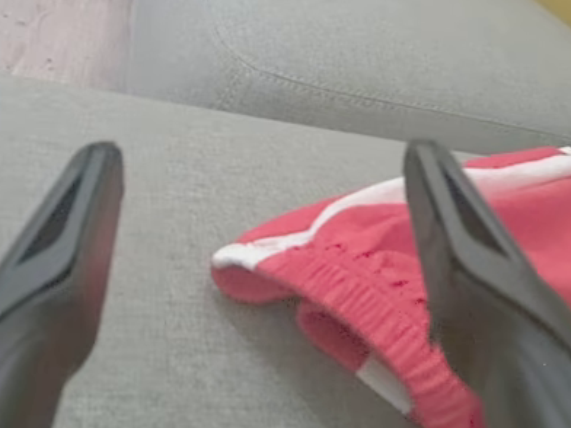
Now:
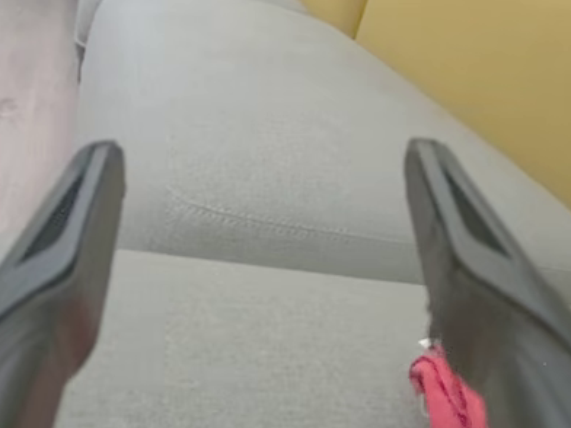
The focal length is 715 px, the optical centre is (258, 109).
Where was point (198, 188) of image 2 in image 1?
[270, 54]
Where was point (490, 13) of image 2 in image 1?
out of view
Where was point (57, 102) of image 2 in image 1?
out of view
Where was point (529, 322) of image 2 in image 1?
on the gripper
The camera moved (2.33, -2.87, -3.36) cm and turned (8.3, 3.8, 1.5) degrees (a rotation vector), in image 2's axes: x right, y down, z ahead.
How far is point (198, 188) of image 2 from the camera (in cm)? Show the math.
Match in image 1: (270, 54)
Lens distortion: small
Corrected for the turn = (270, 54) rotated by (-8.3, -3.8, -1.5) degrees = (222, 158)
Parallax in y = 158 - 188 = -30 px
Pixels from centre = 158 - 109 = 49 px
Depth = (focal length * move down - pixels from centre * move ahead) / parallax = (715 * (-2.87) - 49 * (-3.36)) / (-30) = (-2052.05 - (-164.64)) / (-30) = -1887.41 / (-30) = 62.9 cm
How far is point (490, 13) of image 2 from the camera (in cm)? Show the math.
Match in image 1: out of view, so can't triangulate
Depth ≈ 121.7 cm
